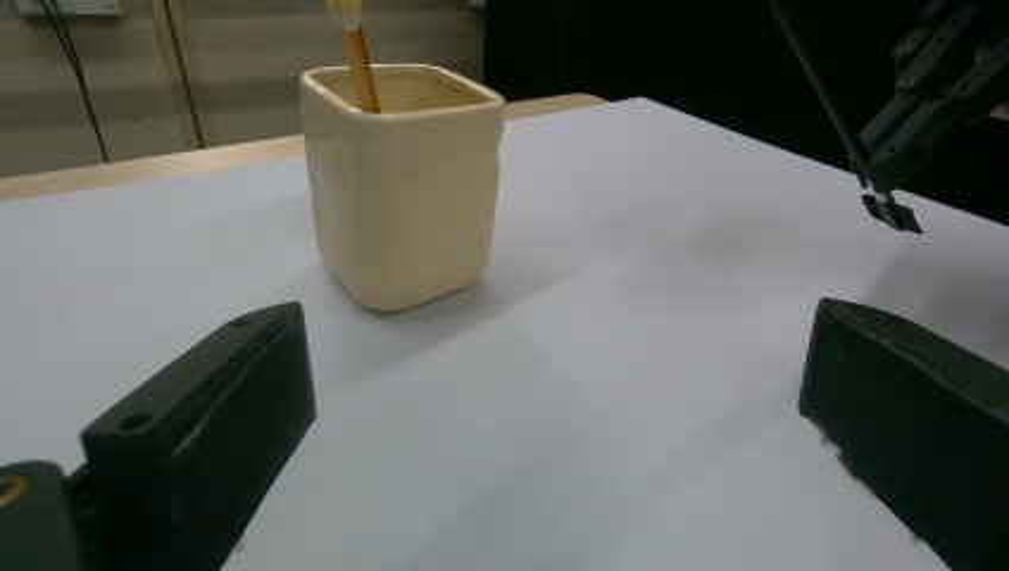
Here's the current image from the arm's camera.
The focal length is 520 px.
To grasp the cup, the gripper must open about 4 inches.
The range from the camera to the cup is 9 inches.
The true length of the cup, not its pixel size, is 5 inches.
